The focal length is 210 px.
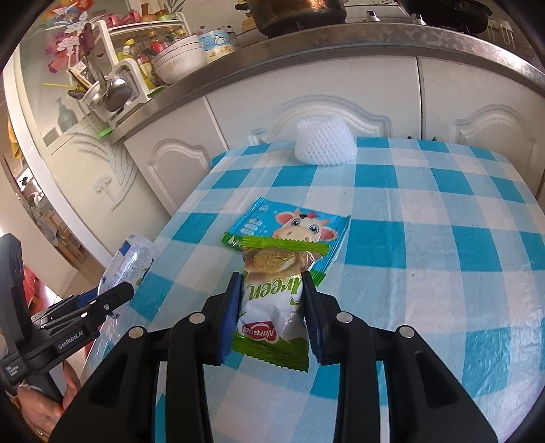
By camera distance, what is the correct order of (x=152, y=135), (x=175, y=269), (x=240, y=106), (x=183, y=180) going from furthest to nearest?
(x=183, y=180), (x=152, y=135), (x=240, y=106), (x=175, y=269)

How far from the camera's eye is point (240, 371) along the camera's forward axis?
13.0 centimetres

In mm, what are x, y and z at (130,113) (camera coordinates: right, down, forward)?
(-413, -321, 434)

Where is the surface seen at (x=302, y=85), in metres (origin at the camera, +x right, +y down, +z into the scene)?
(0.049, -0.242, 0.303)

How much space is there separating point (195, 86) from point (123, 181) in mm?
515

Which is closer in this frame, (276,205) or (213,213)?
(276,205)

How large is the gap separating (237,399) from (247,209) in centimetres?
21.4

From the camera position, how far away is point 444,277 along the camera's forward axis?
0.13 meters

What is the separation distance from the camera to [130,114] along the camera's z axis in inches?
17.16

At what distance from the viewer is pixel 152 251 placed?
19.5 cm

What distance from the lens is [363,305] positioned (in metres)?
0.14

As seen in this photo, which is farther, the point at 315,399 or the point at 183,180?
the point at 183,180

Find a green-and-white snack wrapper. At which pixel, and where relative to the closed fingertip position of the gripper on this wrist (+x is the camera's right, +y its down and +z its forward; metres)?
(272,306), offset (-0.002, 0.003, -0.032)

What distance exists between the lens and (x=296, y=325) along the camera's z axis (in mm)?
95

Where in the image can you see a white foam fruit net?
(325, 145)

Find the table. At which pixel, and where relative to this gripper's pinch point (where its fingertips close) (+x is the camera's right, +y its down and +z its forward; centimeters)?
(425, 258), offset (13.3, -0.8, 1.9)

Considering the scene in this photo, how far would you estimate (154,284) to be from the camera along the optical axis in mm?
218

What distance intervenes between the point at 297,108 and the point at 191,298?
1.138 ft

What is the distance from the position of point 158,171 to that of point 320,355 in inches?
27.08

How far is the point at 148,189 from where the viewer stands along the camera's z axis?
2.422 feet

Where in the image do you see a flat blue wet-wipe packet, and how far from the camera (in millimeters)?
[300,224], 200 millimeters
